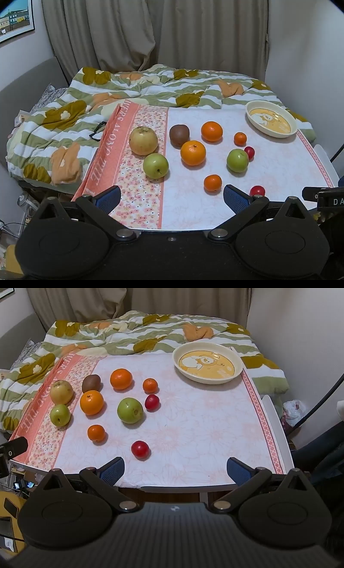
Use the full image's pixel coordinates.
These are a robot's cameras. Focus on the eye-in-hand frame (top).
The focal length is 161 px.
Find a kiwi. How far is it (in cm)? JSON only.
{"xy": [179, 134], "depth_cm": 40.0}
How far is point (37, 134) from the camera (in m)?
0.692
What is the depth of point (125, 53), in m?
1.259
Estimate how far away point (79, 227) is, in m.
0.058
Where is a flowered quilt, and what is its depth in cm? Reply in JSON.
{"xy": [140, 91], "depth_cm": 104.6}
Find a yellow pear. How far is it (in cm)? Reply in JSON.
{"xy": [143, 140], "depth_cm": 36.6}
